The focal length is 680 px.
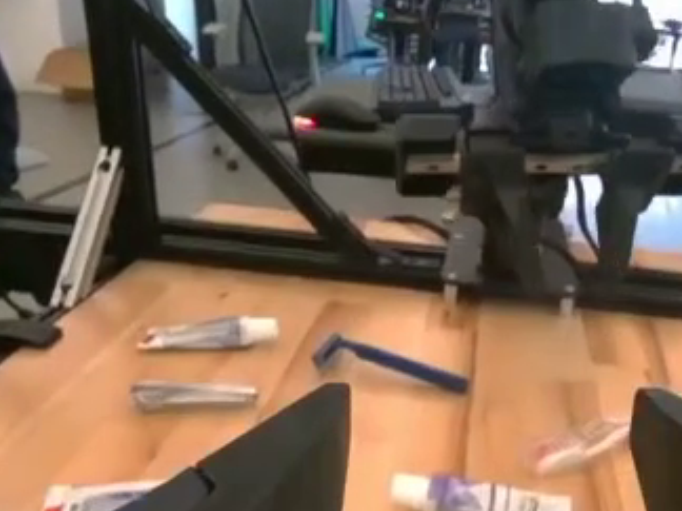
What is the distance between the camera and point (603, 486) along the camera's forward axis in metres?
0.387

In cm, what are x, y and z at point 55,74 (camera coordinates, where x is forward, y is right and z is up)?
(444.1, -167.8, 107.6)

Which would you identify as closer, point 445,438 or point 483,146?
point 483,146

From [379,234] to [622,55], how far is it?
0.470 meters

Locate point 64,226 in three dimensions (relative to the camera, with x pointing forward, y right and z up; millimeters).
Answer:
(718, -267, 27)

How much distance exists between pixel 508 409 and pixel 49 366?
1.061 ft

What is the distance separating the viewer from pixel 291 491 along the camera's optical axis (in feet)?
0.253

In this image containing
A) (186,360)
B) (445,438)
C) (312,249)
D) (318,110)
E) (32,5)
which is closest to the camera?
(445,438)

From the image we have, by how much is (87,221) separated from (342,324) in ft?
0.783

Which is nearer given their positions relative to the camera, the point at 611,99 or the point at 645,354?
the point at 611,99

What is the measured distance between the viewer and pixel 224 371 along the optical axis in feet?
1.669

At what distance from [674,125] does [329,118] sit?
66.7 cm

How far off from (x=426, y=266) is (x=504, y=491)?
1.009 ft

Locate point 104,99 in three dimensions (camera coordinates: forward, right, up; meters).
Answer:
(0.635, -0.201, 0.134)

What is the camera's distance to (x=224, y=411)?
46.0 centimetres

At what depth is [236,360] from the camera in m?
0.521

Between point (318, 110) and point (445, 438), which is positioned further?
point (318, 110)

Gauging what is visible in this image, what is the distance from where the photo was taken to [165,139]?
3871 millimetres

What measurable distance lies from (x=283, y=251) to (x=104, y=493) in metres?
0.341

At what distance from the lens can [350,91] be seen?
1.106m

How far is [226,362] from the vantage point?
518mm

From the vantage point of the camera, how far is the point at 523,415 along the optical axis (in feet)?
1.501

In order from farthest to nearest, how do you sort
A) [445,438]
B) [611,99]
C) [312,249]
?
[312,249]
[445,438]
[611,99]
